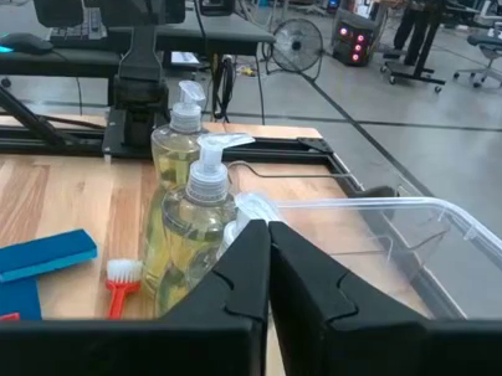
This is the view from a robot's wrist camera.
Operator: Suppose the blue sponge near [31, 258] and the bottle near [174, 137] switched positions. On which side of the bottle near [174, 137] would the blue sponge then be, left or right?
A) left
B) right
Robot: B
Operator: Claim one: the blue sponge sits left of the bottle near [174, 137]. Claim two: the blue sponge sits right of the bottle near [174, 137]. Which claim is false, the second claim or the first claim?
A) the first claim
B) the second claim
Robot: B
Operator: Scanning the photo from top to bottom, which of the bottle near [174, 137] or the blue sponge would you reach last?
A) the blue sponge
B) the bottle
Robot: A
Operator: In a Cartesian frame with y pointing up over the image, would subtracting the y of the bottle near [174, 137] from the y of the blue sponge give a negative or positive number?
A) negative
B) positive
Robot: A
